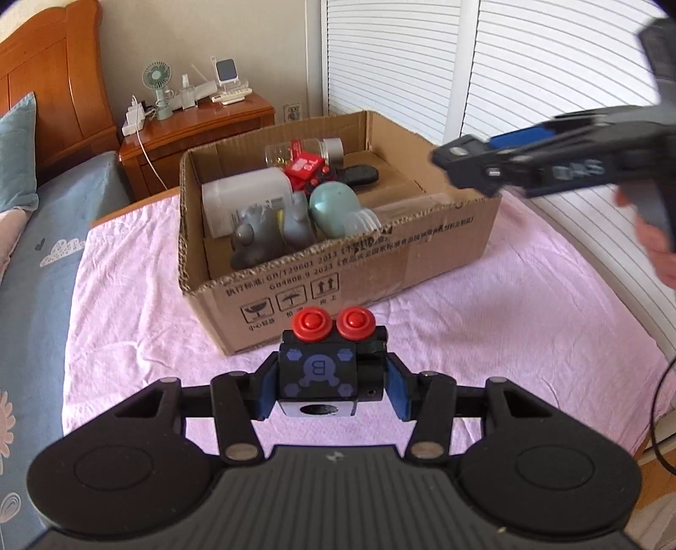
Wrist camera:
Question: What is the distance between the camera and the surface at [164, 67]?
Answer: 28.2 inches

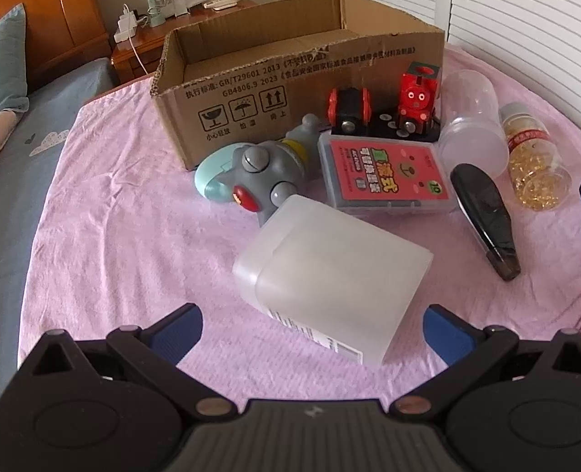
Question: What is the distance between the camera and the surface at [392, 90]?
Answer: 10.5 inches

